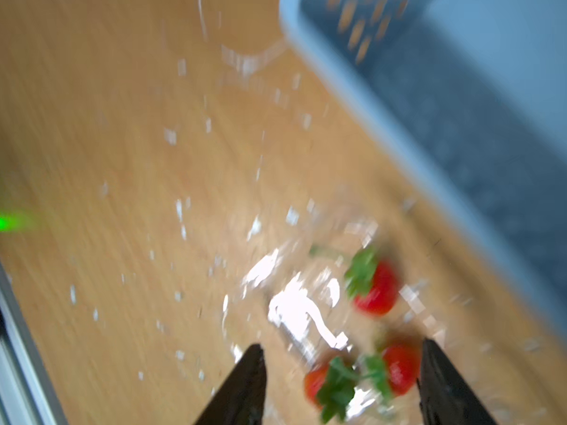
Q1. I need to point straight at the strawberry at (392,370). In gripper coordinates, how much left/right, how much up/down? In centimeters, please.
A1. Right: 3.2 cm, then down: 6.7 cm.

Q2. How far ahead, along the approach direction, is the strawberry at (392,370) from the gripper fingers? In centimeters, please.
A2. 4.2 cm.

